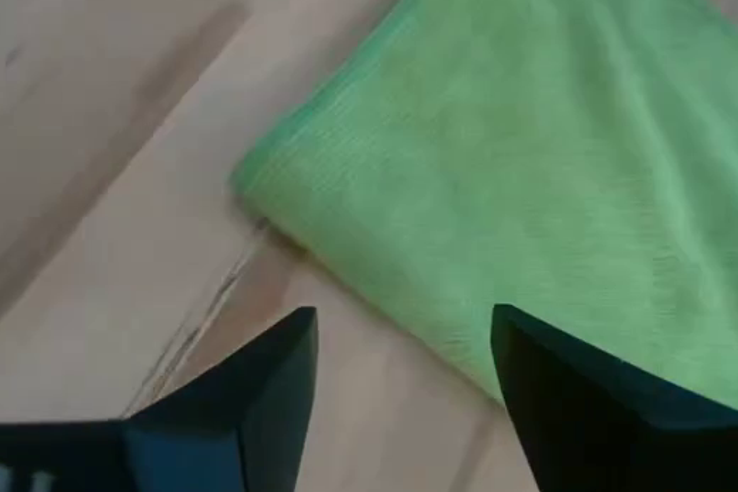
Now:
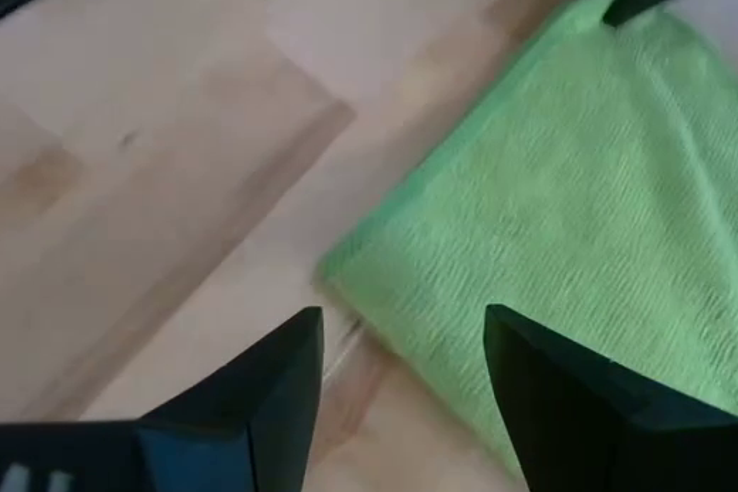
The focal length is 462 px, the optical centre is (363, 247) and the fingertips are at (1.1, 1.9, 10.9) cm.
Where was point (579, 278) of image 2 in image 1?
[505, 175]
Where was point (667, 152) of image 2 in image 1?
[588, 45]
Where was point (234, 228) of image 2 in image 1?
[130, 138]
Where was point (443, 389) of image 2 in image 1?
[366, 291]
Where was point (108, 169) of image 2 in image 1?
out of view
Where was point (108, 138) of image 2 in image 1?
out of view
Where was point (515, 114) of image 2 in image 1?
[428, 20]
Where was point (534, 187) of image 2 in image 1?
[452, 92]
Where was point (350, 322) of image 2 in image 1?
[255, 221]
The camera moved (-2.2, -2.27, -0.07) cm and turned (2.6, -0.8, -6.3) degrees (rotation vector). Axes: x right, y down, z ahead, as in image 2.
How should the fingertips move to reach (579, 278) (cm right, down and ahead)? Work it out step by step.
Same point in image 1: (505, 175)
Lens distortion: small
Corrected for the turn = (505, 175) rotated by (-2.6, 0.8, 6.3) degrees = (517, 212)
Shift in y = 212 - 278 = -66 px
Pixels from centre = 212 - 247 = -35 px
Depth = (focal length * move down - pixels from centre * move ahead) / shift = (462 * (-2.27) - (-35) * (-0.07)) / (-66) = (-1048.74 - 2.45) / (-66) = -1051.19 / (-66) = 15.9 cm
Right of the camera = (x - centre x) * depth / focal length = (579 - 363) * 15.9 / 462 = 7.4 cm
Down from the camera = (y - centre y) * depth / focal length = (278 - 247) * 15.9 / 462 = 1.1 cm
Offset = (right, down, depth) - fingertips = (7.4, 1.1, 15.9) - (1.1, 1.9, 10.9) = (6.3, -0.8, 5.0) cm
If I closed now, would that point be between the fingertips? no
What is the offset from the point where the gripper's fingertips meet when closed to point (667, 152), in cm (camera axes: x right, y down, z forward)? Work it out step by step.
Same point in image 1: (588, 45)
Lens distortion: small
Corrected for the turn = (588, 45) rotated by (-2.6, 0.8, 6.3) degrees = (612, 94)
Shift in y = 94 - 152 = -58 px
Pixels from centre = 94 - 247 = -153 px
Depth = (focal length * move down - pixels from centre * move ahead) / shift = (462 * (-2.27) - (-153) * (-0.07)) / (-58) = (-1048.74 - 10.71) / (-58) = -1059.45 / (-58) = 18.3 cm
Right of the camera ≈ 12.2 cm
Down from the camera ≈ -3.8 cm
Offset = (right, down, depth) - fingertips = (12.2, -3.8, 18.3) - (1.1, 1.9, 10.9) = (11.1, -5.7, 7.4) cm
If I closed now, would that point be between the fingertips? no
